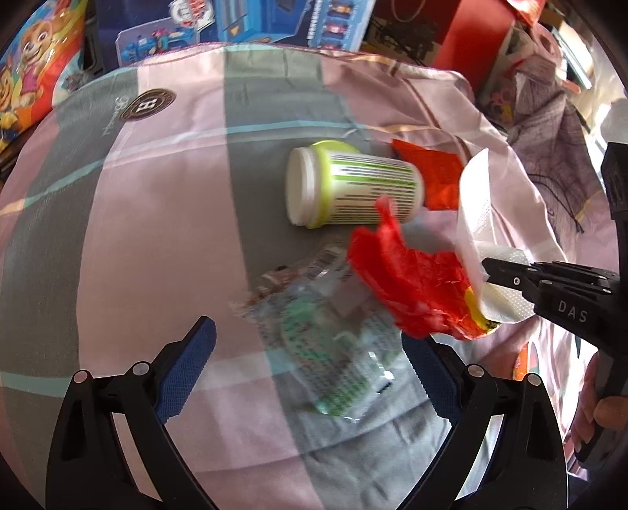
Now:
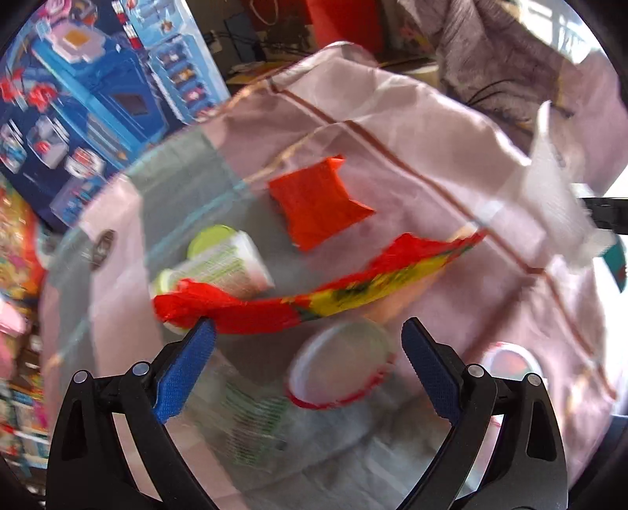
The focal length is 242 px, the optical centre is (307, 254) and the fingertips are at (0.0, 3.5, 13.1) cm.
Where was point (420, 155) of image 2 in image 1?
[495, 192]
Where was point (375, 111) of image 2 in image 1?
[476, 142]
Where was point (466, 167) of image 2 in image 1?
[519, 219]
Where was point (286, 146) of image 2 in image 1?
[405, 123]
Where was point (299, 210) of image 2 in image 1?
[435, 177]
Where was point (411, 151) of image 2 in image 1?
[492, 186]
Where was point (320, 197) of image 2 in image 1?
[453, 179]
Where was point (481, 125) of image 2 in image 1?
[538, 199]
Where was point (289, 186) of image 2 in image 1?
[423, 156]
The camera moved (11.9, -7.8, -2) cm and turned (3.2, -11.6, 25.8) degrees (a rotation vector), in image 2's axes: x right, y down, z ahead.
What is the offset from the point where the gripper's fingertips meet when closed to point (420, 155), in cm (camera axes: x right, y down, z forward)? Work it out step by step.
Match in image 1: (495, 192)
Lens distortion: too large to triangulate
Estimated depth: about 22.1 cm
Right of the camera: about 12.1 cm
Down from the camera: about -10.5 cm
From the fingertips = (right, down, depth) - fingertips = (12.1, -10.5, 22.1) - (0.0, 3.5, 13.1) = (12.1, -14.0, 9.0) cm
Between the fingers? no
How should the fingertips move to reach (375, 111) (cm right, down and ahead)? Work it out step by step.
Match in image 1: (476, 142)
Lens distortion: too large to triangulate
Estimated depth: about 24.9 cm
Right of the camera: about 8.3 cm
Down from the camera: about -17.6 cm
From the fingertips = (right, down, depth) - fingertips = (8.3, -17.6, 24.9) - (0.0, 3.5, 13.1) = (8.3, -21.1, 11.8) cm
Between the fingers? no
